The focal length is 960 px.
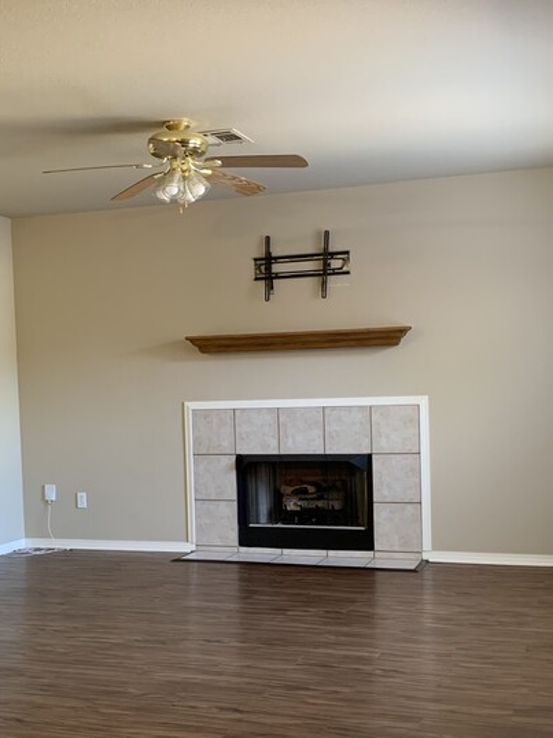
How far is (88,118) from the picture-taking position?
4753 millimetres

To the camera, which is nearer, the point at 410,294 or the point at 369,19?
the point at 369,19

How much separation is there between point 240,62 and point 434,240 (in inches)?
107

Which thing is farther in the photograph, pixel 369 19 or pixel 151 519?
pixel 151 519

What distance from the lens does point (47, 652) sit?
4391 mm

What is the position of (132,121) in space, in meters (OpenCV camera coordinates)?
(-0.71, -1.22, 4.85)

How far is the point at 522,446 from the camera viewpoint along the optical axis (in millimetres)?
6286

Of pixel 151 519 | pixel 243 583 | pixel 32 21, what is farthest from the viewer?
pixel 151 519

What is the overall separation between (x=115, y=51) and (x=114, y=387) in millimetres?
3683

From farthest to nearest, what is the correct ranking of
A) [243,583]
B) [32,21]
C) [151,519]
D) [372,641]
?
[151,519]
[243,583]
[372,641]
[32,21]

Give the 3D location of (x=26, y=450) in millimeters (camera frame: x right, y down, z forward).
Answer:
(-1941, 635, 7424)

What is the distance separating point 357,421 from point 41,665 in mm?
3080

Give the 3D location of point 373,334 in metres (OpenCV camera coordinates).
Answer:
(0.64, -0.23, 6.43)

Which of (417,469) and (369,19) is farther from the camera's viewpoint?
(417,469)

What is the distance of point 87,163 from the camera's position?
5723mm

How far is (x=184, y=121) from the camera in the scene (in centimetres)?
485

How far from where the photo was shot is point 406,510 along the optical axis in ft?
21.3

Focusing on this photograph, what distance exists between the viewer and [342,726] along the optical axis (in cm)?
332

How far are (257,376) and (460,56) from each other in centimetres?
324

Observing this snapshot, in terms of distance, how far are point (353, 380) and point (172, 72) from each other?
3.00 metres

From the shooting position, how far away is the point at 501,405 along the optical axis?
633cm

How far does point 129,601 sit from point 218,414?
6.14 ft

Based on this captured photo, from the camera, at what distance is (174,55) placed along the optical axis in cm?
396
